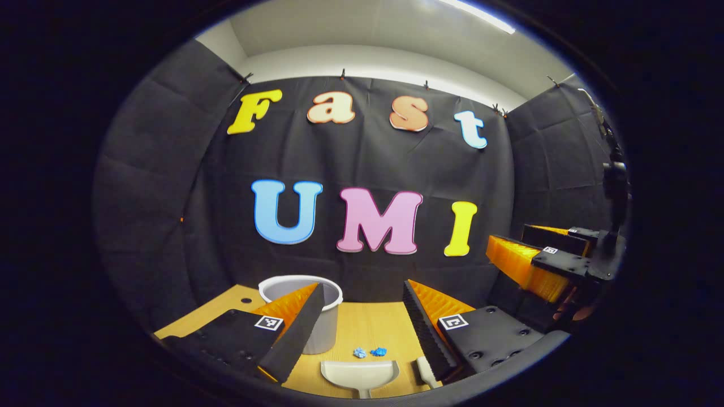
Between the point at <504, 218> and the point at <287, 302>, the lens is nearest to the point at <287, 302>.
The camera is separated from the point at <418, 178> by 62.1 cm.
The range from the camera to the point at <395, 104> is 64.4 cm.
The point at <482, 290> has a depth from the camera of 72.0 cm.
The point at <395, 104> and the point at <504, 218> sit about 77.7 cm from each other.
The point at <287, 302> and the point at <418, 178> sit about 61.2 cm from each other.
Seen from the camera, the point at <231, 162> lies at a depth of 56.6 cm.
